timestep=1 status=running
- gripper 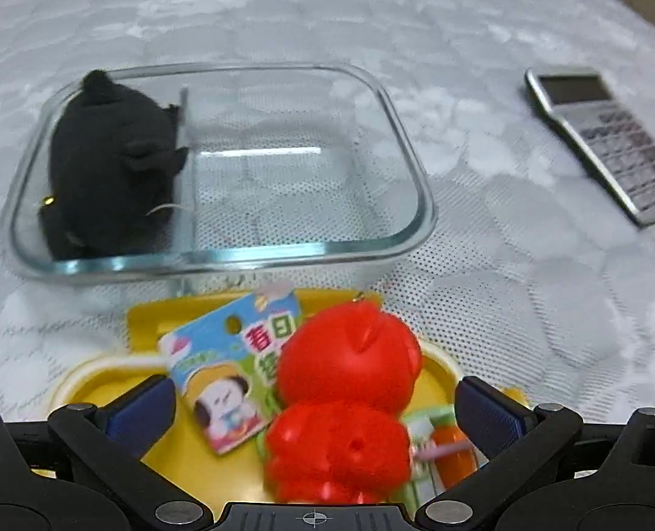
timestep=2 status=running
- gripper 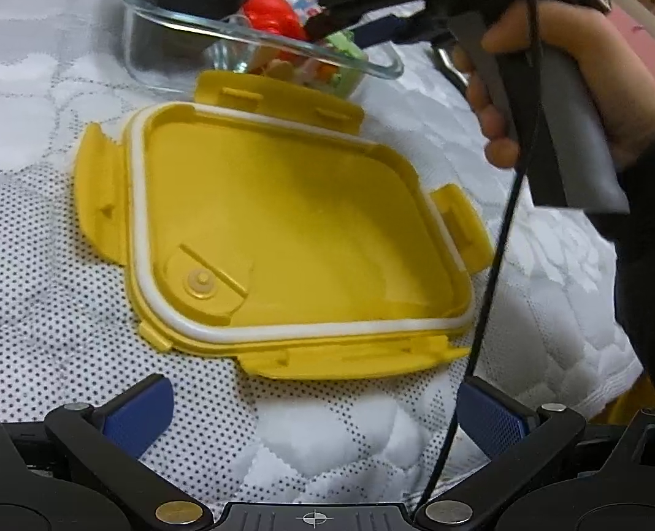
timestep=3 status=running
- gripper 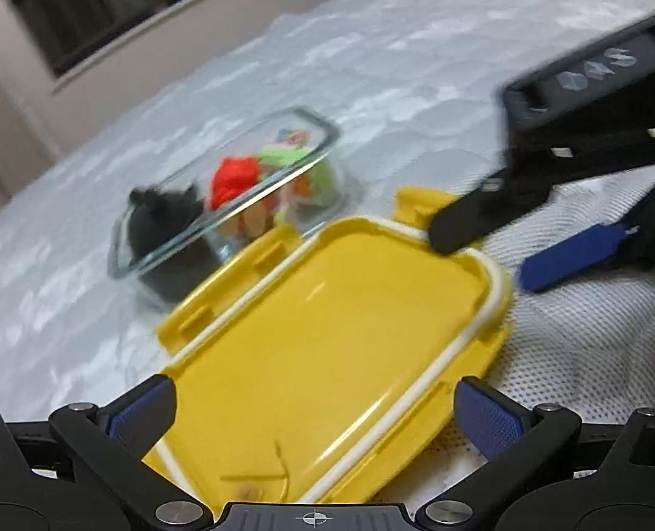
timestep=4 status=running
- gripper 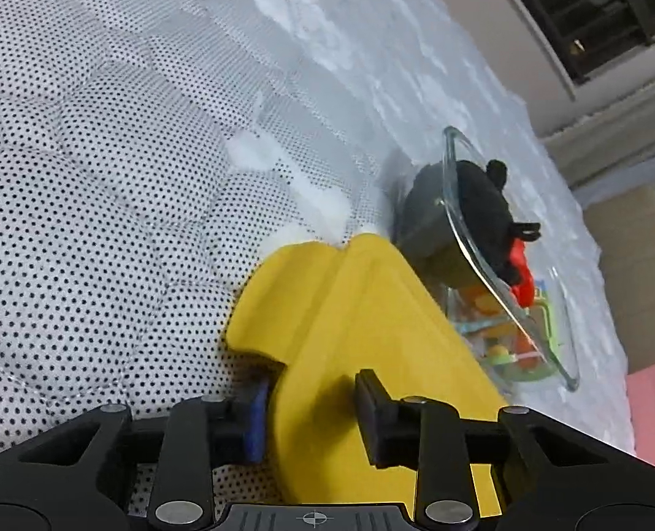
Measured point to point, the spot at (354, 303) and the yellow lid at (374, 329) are 1.5 cm apart.
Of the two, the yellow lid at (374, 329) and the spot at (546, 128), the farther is the spot at (546, 128).
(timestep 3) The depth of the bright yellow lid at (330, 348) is 22.7 cm.
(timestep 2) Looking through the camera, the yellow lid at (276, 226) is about 21.5 cm away.
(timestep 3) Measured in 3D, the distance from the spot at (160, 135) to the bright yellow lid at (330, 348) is 71.1 cm.
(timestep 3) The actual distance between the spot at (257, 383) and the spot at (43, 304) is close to 35.9 cm.
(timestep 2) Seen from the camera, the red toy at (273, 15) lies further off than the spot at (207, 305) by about 10.5 cm.
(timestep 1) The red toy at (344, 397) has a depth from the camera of 13.8 cm.
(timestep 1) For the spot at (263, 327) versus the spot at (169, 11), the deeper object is the spot at (169, 11).
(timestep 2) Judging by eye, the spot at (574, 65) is 16.4 cm from the camera.
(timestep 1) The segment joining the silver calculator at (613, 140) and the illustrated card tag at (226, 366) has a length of 36.6 cm.
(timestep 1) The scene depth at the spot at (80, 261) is 16.0 cm.
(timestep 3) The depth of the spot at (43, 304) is 44.7 cm.
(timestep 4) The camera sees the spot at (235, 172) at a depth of 19.1 cm.
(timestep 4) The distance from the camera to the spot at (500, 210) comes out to 27.1 cm.
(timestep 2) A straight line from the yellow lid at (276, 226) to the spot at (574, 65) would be 15.6 cm long.
